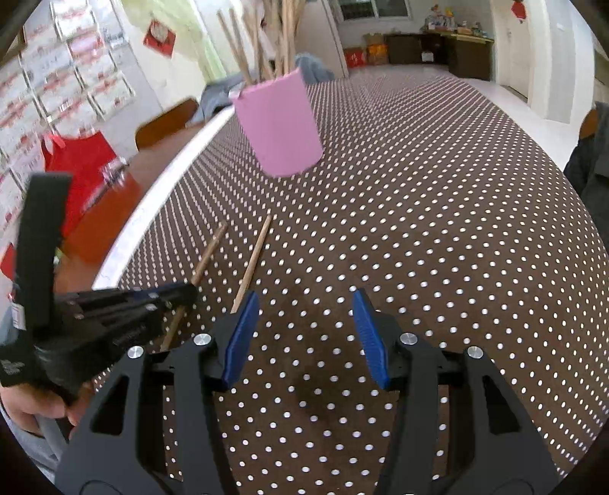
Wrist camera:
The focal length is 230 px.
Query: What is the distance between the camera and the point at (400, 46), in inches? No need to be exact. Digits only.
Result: 106
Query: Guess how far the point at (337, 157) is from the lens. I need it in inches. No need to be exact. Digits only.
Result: 11
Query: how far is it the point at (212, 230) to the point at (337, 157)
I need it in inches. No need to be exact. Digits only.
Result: 7
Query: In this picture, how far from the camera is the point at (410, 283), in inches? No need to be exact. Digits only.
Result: 6
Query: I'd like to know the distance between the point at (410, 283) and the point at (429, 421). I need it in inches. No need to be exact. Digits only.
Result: 5
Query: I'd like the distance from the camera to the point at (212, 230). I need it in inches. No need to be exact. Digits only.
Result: 10
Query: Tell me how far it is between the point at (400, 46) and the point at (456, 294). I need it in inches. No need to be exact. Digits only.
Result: 173
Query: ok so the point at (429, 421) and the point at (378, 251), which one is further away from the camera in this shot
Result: point at (378, 251)
